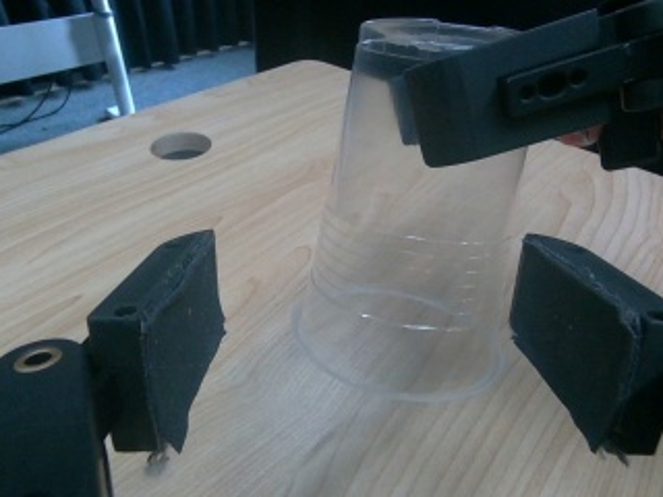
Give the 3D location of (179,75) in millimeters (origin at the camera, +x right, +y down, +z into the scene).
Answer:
(-723, -821, 2118)

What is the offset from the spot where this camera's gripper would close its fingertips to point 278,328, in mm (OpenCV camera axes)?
(-35, 33, 117)

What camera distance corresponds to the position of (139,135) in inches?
15.23

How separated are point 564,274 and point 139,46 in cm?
240.2

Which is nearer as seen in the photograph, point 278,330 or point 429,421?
point 429,421

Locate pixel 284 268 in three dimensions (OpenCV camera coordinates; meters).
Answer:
(-0.028, 0.012, 0.266)

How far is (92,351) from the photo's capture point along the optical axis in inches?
2.63

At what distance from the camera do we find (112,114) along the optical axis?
5.603ft

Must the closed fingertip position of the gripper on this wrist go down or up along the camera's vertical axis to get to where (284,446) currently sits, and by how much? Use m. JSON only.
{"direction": "down", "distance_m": 0.074}

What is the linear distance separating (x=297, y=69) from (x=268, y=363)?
1.365 ft

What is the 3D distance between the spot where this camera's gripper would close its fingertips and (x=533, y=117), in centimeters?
5.3

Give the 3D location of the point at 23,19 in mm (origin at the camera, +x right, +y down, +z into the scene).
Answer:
(-1176, -875, 1689)

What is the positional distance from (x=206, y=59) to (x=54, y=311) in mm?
2379

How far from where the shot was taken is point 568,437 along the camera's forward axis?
19.3cm

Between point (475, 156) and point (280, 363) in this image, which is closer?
point (475, 156)

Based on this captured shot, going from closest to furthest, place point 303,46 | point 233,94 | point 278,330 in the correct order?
point 278,330
point 233,94
point 303,46

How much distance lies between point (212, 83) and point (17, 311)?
6.663 ft

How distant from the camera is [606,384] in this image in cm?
7.3

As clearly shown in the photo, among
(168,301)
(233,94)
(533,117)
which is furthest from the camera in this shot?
(233,94)

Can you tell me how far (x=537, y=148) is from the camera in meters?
0.406

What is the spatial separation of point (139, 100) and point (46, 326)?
1.900m

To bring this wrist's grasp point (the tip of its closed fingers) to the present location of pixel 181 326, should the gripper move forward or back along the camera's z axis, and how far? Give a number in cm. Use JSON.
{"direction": "back", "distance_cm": 3.4}

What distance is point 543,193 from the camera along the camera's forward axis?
1.135 feet

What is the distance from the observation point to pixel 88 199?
310 mm

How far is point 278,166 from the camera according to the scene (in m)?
0.357

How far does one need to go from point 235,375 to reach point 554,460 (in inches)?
5.56

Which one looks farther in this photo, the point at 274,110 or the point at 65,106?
the point at 65,106
